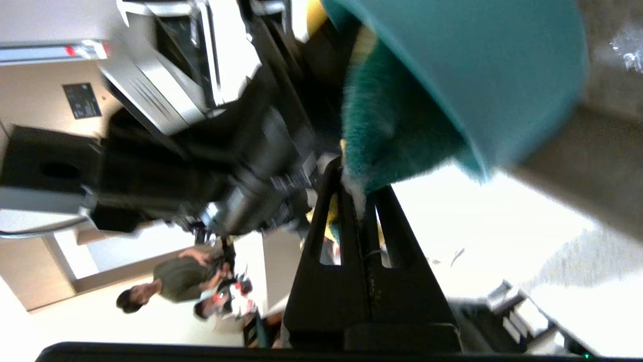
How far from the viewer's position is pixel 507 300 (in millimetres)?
884

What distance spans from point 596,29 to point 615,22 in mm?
16

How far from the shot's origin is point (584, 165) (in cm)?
29.6

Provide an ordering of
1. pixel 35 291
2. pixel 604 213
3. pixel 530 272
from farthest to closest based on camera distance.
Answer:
pixel 35 291, pixel 530 272, pixel 604 213

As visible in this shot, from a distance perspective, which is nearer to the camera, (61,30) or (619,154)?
(619,154)

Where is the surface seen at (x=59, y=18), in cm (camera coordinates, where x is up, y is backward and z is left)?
(59.3, -119.9, 96.7)

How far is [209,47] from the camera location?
1.20 metres

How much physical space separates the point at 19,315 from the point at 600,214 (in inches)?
162.00

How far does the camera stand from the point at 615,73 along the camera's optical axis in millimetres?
355

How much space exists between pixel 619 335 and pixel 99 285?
12.996 feet

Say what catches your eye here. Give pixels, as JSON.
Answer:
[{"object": "bowl", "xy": [467, 65]}]

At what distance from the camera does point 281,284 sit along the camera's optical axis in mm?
1710

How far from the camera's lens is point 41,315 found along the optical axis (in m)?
3.05

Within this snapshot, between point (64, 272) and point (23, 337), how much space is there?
0.66 m

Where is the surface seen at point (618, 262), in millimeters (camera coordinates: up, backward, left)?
(-57, -220, -205)

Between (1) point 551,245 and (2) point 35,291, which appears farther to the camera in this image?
(2) point 35,291

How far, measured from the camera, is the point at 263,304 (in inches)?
67.91

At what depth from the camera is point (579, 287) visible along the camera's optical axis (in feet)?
0.80
